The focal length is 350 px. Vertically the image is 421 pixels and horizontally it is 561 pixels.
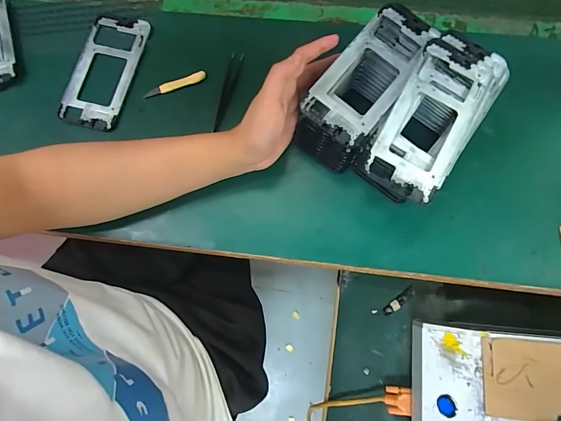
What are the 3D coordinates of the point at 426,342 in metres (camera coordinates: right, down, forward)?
(0.178, 0.160, 0.419)

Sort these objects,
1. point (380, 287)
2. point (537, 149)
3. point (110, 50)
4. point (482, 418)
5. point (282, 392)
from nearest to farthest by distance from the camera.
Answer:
point (482, 418), point (537, 149), point (110, 50), point (380, 287), point (282, 392)

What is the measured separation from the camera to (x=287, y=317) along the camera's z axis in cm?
109.6

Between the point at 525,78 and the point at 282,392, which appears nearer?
the point at 525,78

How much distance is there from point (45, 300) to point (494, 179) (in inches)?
18.31

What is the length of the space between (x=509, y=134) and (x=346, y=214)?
0.712ft

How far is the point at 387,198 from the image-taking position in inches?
15.59

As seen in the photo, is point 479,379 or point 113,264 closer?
point 479,379

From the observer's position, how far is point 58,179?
35.0 cm

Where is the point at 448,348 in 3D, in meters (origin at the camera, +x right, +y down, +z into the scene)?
(0.195, 0.160, 0.400)

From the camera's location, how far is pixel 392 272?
37.9cm

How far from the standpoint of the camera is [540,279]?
369mm

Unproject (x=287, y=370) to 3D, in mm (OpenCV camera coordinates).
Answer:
(22, 492, 1065)

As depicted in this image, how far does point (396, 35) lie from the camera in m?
0.40

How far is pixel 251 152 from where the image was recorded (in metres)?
0.35

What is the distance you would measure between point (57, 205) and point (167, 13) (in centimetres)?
28.7

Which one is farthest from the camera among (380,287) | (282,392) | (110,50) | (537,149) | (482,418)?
(282,392)

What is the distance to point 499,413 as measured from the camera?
363 millimetres

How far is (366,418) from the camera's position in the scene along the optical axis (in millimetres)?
486

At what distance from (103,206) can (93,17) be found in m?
0.27

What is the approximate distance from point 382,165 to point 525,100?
232 mm

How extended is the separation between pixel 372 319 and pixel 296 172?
25.3cm

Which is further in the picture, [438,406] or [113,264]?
[113,264]
